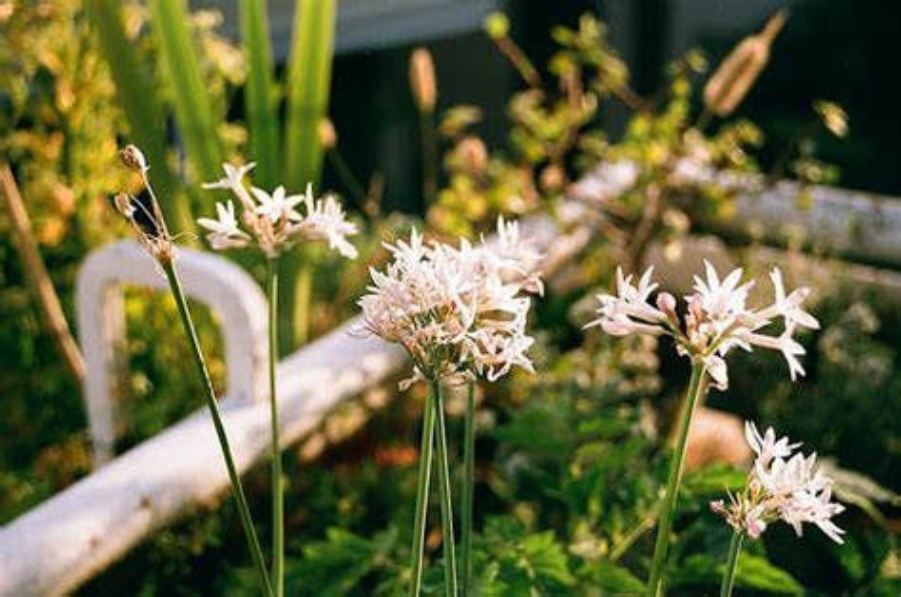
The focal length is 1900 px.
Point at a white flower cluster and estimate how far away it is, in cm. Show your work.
Pixel: (708, 318)
Edges: (599, 308), (816, 327)
Apparent span = sqrt((816 - 599)**2 + (327 - 308)**2) = 218 px
True span ~ 6.6 cm
Distance = focal length * true span / apparent span = 1900 * 6.6 / 218 = 57.5 cm
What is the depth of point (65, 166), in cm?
110.5
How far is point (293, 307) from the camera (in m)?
1.046
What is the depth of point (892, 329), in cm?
112.7
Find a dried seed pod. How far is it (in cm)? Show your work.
Pixel: (742, 69)
Edges: (711, 111), (784, 10)
Apparent span = sqrt((784 - 711)**2 + (111 - 10)**2) = 125 px
True span ~ 6.3 cm
Distance = focal length * true span / apparent span = 1900 * 6.3 / 125 = 95.8 cm
